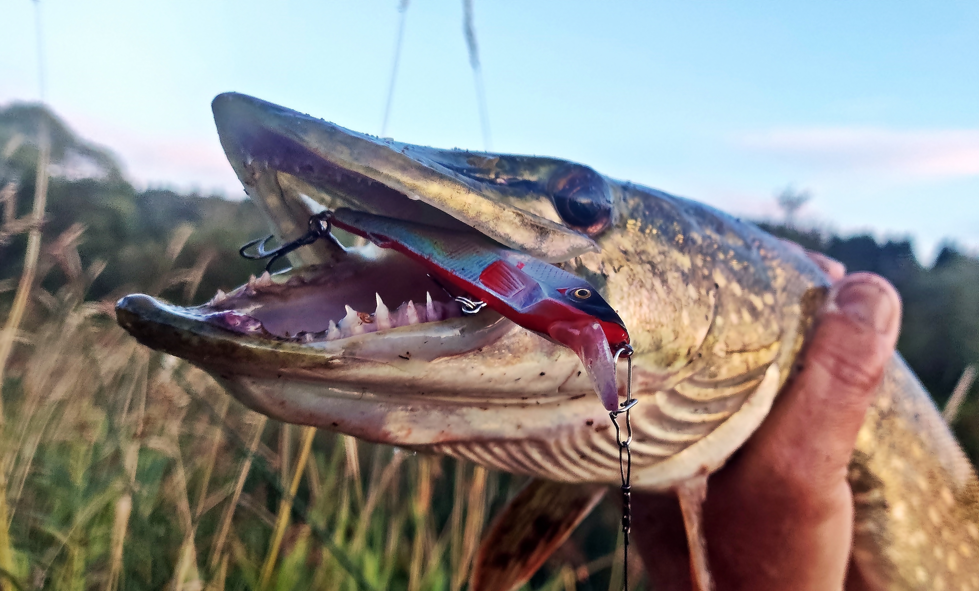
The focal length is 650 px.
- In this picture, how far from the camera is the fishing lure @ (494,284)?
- about 16.7 centimeters
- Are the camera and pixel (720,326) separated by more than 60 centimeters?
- nope
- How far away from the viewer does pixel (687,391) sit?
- about 23.9 centimeters
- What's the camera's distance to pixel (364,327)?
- about 17.5 centimeters
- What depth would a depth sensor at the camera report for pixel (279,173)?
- about 19.6 centimeters
